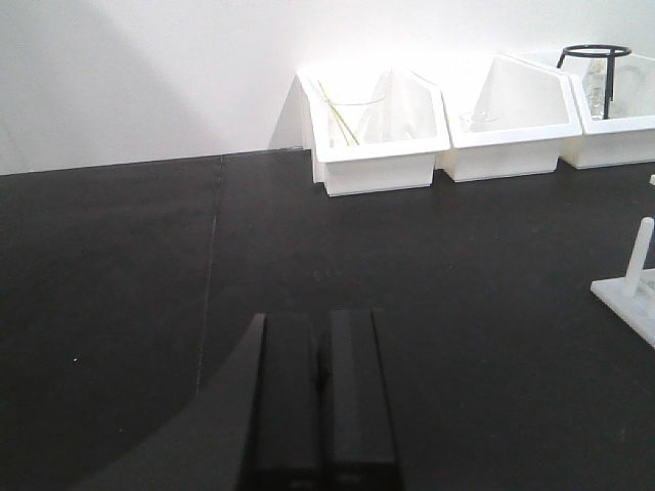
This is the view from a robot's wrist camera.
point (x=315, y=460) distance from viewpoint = 0.073 m.
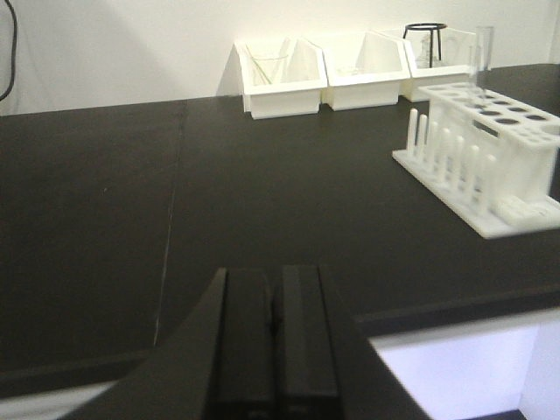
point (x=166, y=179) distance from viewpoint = 0.615 m.
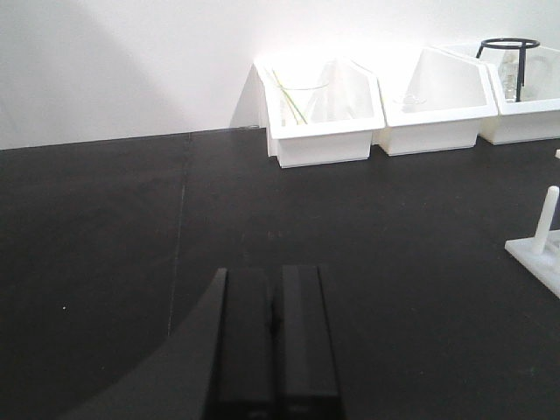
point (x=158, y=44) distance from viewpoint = 0.729 m.
